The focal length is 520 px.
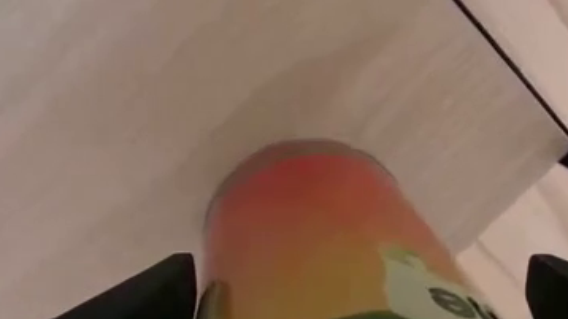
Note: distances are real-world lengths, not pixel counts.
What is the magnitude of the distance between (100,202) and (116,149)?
0.018 meters

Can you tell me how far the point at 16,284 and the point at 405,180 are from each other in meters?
0.133

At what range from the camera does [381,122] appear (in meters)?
0.166

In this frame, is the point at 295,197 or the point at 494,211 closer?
the point at 295,197

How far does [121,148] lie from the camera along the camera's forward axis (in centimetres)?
16.2

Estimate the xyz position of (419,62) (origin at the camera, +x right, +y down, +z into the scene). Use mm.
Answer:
(43, -30, 161)

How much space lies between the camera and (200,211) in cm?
17.0

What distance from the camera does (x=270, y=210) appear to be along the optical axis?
0.118 meters

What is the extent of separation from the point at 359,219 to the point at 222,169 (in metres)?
0.071

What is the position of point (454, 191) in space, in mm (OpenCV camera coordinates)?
(60, 11, 175)

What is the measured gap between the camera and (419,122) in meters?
0.167

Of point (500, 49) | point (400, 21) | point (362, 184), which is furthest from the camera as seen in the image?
point (500, 49)

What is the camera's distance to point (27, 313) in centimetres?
17.6

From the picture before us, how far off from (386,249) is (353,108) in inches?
3.12

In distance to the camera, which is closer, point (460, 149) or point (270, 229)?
point (270, 229)

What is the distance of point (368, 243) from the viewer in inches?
3.69

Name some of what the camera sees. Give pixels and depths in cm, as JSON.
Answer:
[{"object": "shelf", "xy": [56, 70], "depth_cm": 15.4}]

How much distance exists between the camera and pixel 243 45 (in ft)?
0.510
